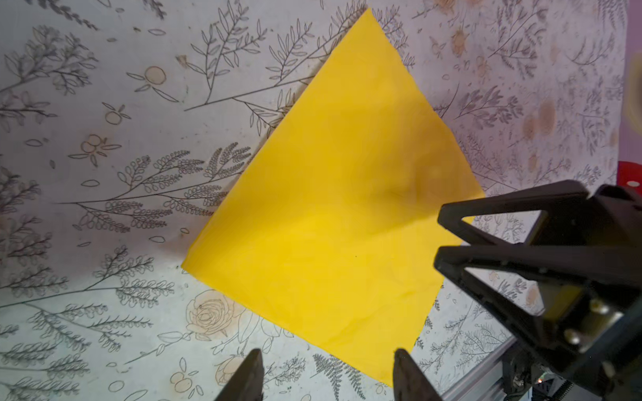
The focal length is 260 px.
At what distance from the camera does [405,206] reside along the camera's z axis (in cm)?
21.6

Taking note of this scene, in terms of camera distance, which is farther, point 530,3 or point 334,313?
point 530,3

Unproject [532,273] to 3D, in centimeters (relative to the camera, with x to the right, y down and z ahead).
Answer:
(10.0, 3.3, 12.0)

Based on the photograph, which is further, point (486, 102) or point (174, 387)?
point (486, 102)

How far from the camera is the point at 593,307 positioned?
0.365ft

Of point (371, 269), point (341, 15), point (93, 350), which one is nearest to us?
point (93, 350)

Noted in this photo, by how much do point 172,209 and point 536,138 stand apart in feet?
1.237

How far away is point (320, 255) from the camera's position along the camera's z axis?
0.603 feet

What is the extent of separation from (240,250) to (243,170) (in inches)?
1.76

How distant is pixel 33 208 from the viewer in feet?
0.393

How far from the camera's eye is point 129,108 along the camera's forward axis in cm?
13.2

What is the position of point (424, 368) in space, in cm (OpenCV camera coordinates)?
(10.2, 15.5, 25.0)

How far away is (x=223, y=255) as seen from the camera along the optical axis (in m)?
0.155

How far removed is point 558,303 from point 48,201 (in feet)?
0.806

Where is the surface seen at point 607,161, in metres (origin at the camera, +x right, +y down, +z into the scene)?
(0.458, -0.058, 0.409)

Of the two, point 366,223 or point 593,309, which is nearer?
point 593,309

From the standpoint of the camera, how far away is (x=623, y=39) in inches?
15.43

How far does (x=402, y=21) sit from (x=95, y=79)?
19.5 centimetres

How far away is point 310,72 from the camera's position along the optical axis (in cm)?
17.2

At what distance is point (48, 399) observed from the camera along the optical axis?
0.413 feet

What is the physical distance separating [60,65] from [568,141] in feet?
1.626

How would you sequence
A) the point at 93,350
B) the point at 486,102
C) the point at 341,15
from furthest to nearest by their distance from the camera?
the point at 486,102, the point at 341,15, the point at 93,350

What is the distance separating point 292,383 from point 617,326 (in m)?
0.182
